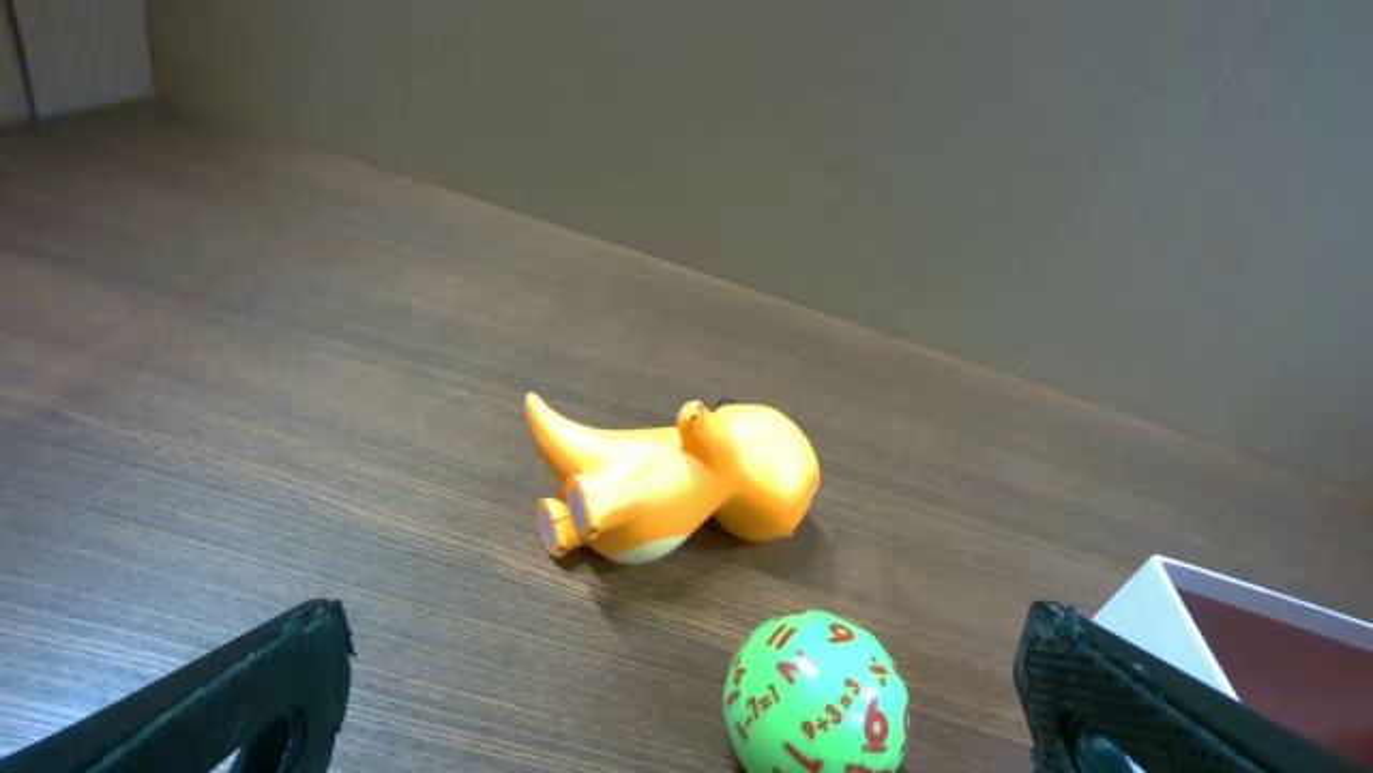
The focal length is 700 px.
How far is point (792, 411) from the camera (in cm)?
48.2
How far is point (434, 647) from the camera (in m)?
0.27
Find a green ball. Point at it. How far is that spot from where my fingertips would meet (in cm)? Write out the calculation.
Where the fingertips would meet: pixel (682, 634), depth: about 9.5 cm
Green ball: pixel (818, 709), depth: about 22.4 cm
Ahead = object depth - fingertip depth = 22.4 - 9.5 = 12.9 cm
Right of the fingertips: about 4.2 cm
Down from the fingertips: about 7.0 cm
Distance = sqrt(ahead^2 + right^2 + down^2) = sqrt(12.9^2 + 4.2^2 + 7.0^2) = 15.3 cm
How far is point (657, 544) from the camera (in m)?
0.30
